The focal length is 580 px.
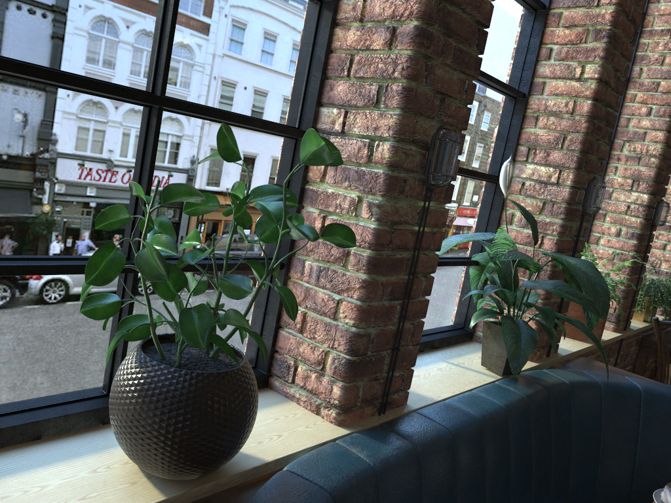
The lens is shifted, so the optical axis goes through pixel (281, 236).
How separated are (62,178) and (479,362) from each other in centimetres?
166

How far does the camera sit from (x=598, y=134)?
224cm

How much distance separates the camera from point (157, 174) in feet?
3.98

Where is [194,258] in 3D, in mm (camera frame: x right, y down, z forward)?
(-160, 40, 1067)

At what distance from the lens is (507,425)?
1.71 m

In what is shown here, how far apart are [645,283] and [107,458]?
138 inches

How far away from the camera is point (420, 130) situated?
1350 millimetres

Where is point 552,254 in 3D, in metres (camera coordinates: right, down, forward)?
(0.85, 0.06, 1.80)

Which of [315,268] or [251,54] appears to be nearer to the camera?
[251,54]

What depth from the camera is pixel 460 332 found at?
2.37 metres

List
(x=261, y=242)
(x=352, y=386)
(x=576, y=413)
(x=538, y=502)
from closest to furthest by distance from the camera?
(x=261, y=242), (x=352, y=386), (x=538, y=502), (x=576, y=413)

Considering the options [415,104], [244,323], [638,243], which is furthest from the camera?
[638,243]

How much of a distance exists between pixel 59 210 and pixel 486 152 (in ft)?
5.57

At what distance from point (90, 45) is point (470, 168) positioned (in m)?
1.56

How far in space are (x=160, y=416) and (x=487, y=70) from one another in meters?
1.73

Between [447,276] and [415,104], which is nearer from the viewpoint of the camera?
[415,104]

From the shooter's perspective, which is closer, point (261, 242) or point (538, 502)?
point (261, 242)

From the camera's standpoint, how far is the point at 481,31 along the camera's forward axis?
145cm

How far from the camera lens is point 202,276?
1.11 meters

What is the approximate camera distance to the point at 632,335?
3455 millimetres

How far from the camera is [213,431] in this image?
0.99 meters

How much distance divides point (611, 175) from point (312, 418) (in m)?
2.60

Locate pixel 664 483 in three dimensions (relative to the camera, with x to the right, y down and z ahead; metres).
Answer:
(1.42, 0.91, 2.13)
